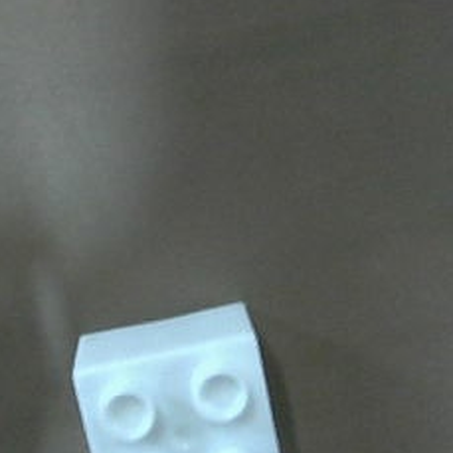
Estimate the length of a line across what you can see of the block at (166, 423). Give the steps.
Physical size ≈ 3.2 cm
Edge pixels: (87, 440), (269, 402)
Apparent size = √((269 − 87)² + (440 − 402)²) = 186 px
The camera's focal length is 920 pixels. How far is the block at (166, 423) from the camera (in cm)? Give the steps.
Distance from the camera = focal length × physical size ÷ apparent size = 920 × 3.2 ÷ 186 = 15.8 cm
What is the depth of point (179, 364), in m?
0.159
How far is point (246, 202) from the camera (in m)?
0.172
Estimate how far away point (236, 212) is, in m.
0.172
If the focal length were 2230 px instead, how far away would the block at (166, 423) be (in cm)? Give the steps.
Distance from the camera = focal length × physical size ÷ apparent size = 2230 × 3.2 ÷ 186 = 38.4 cm
